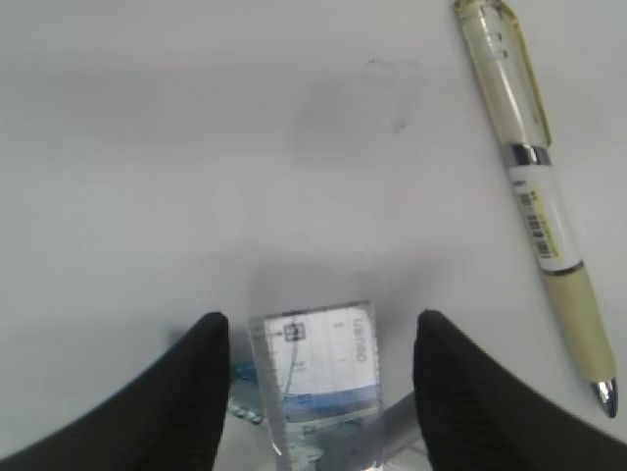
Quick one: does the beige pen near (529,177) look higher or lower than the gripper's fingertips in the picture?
higher
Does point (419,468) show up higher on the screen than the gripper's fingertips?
no
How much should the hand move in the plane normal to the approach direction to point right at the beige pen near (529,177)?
right by 0.058 meters; up by 0.035 meters
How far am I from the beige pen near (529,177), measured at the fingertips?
0.075 meters
